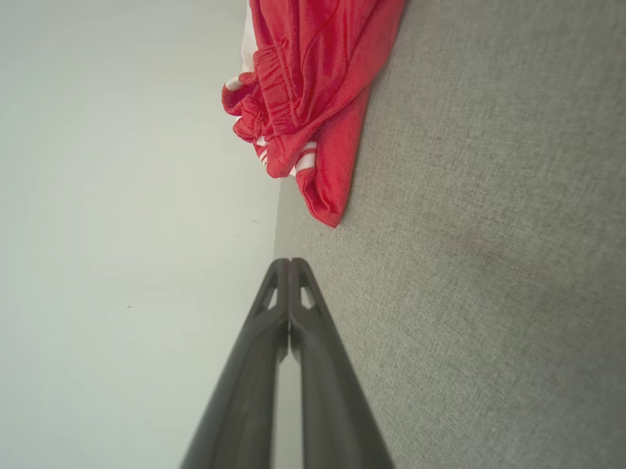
The photo places the point at [10, 144] at a depth of 43.3 cm.
Comparing the point at [102, 188] and the point at [360, 142], the smaller distance from the camera belongs to the point at [360, 142].
Of the point at [59, 156] and the point at [38, 372], the lower depth value goes to the point at [59, 156].
The point at [201, 56] sits 46.2 cm from the camera.
The distance separating the point at [92, 222] and the point at [10, 144] is roughly 15.4 cm.
From the lens, the point at [92, 222] is about 51.3 cm away.
The point at [59, 156] and the point at [38, 372] sit about 44.8 cm from each other.
The estimated distance from the point at [102, 188] to the point at [360, 142] is 44.3 cm.
